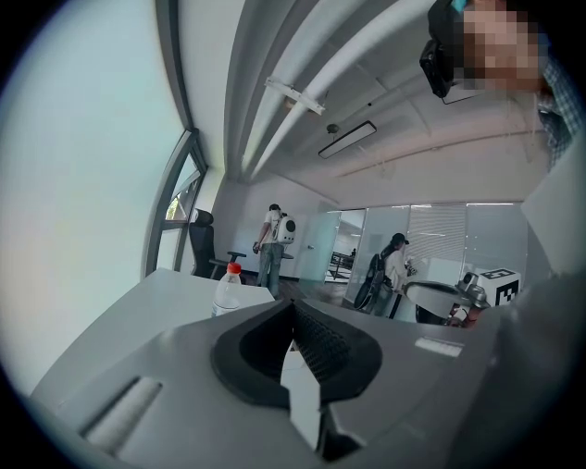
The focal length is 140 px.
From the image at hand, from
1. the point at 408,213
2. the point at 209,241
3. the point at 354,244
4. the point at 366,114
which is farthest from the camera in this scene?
the point at 354,244

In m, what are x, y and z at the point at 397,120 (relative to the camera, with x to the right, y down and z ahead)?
(1.789, -1.942, 1.636)

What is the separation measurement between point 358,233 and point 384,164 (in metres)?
1.930

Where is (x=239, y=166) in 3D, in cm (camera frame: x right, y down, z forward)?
(-89.8, -113.2, 211.2)

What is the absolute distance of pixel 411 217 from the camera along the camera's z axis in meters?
2.294

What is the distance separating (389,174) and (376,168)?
45.7 centimetres

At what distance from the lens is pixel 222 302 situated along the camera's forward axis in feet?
0.935

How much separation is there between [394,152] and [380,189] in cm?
92.6

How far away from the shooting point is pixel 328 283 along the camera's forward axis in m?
4.176

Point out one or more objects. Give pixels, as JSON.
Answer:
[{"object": "cap", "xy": [398, 239]}]

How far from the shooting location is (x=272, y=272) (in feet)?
7.818

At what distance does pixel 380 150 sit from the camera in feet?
8.214

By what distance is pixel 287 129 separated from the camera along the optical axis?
41.34 inches

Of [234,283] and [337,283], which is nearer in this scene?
[234,283]

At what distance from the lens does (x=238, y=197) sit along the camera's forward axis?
2.931 m

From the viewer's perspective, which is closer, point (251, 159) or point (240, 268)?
point (240, 268)

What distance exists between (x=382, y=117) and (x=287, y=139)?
2.016m

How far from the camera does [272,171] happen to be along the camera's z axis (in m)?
3.229
